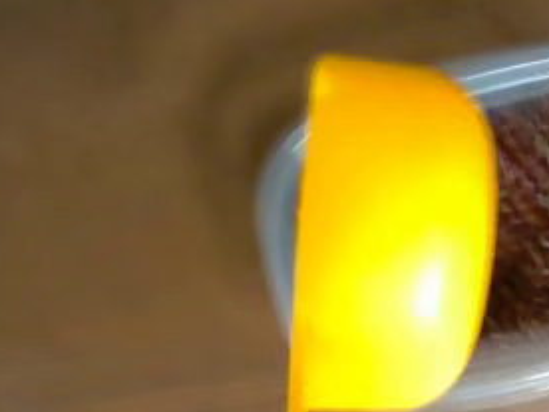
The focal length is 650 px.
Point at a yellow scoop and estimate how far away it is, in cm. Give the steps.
Location: (398, 184)
Edges: (295, 290), (483, 303)
Span in pixels = √((483 − 295)² + (303 − 290)²) = 188 px
Physical span ≈ 3.0 cm
Depth = focal length × physical span ÷ span in pixels = 650 × 3.0 ÷ 188 = 10.4 cm
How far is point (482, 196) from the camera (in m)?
0.099
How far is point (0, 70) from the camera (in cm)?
32.9
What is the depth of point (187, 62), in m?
0.320
